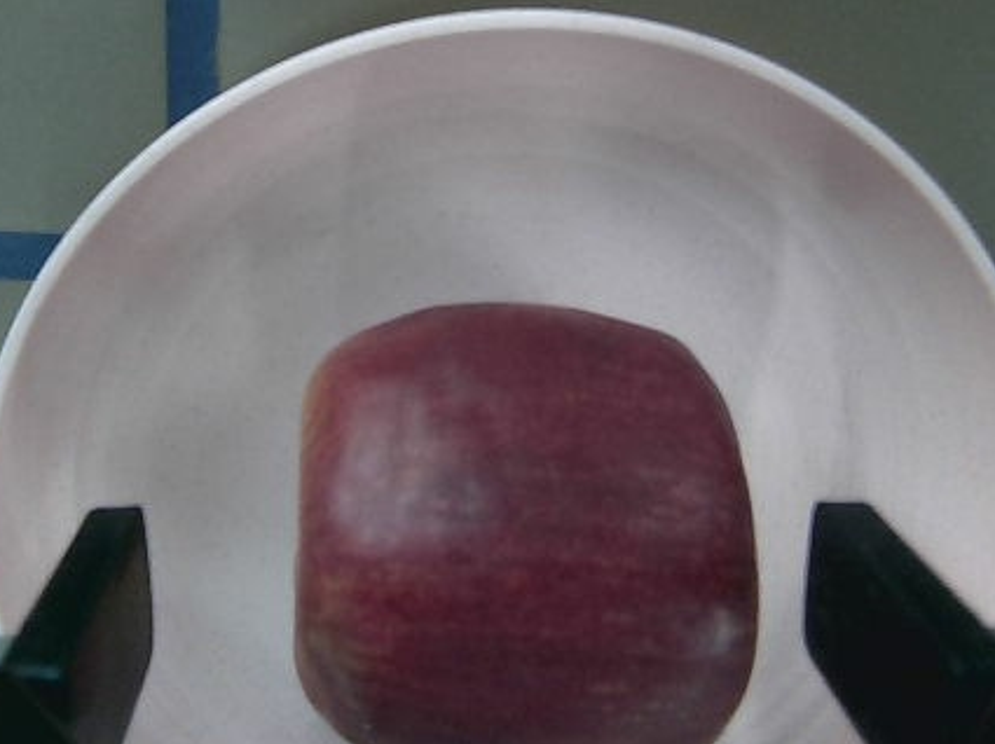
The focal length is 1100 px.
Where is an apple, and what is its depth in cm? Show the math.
Pixel: (525, 579)
Edges: (298, 543), (755, 543)
Span in the image = 755 - 298 = 457 px
Physical span ≈ 6.3 cm
Depth = focal length × physical span / span in the image = 1100 × 6.3 / 457 = 15.2 cm
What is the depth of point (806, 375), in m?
0.214
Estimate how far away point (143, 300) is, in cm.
20.3
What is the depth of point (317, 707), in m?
0.163
